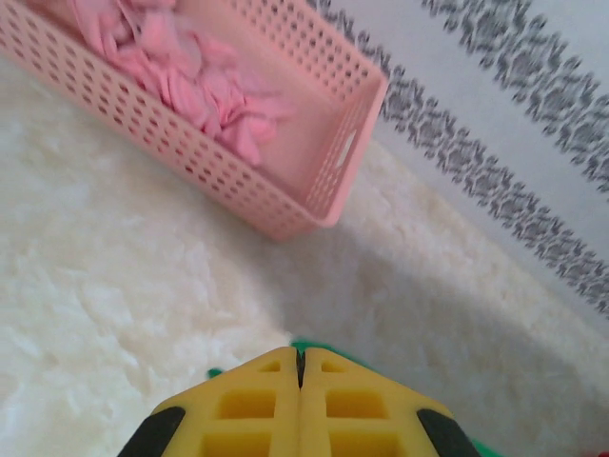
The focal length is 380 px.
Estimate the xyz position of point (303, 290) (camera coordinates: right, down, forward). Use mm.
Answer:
(5, 63, 398)

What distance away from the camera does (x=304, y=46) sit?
466 mm

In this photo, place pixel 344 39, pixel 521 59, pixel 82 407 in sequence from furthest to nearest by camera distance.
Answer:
pixel 344 39 → pixel 521 59 → pixel 82 407

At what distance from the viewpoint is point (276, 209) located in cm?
34.7

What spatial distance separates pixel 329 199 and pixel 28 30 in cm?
27.6

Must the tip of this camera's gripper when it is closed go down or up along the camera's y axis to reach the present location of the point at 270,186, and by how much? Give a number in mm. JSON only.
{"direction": "up", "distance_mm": 73}

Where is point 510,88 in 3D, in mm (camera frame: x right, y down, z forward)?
(245, -166, 427)

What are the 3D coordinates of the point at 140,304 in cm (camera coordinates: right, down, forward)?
(-13.2, 6.1, 31.1)

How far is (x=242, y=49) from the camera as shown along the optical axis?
1.505ft

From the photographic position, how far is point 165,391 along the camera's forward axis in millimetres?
299

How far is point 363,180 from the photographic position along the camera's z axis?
0.506m

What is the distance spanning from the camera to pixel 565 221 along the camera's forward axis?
54.1cm

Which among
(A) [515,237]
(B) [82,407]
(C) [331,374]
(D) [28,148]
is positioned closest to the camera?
(C) [331,374]

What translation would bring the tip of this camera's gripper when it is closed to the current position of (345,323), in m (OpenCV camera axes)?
(0.052, 0.067, 0.319)

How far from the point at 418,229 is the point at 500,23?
0.263 meters

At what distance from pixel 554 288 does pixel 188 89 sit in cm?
67.5

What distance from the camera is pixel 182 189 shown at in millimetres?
366

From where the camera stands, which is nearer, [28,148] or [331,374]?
[331,374]

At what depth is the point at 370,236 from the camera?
477mm

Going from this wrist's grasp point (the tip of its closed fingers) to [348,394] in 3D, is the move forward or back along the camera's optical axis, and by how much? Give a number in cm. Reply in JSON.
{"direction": "back", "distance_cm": 2.1}

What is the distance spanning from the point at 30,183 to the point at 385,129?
424 mm

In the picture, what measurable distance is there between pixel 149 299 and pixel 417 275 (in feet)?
1.108

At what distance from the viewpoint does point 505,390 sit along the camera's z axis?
51.5 centimetres

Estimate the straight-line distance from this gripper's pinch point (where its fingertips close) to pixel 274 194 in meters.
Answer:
0.246

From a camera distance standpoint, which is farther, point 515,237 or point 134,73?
point 515,237

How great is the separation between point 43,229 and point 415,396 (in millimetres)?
317

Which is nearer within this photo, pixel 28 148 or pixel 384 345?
pixel 28 148
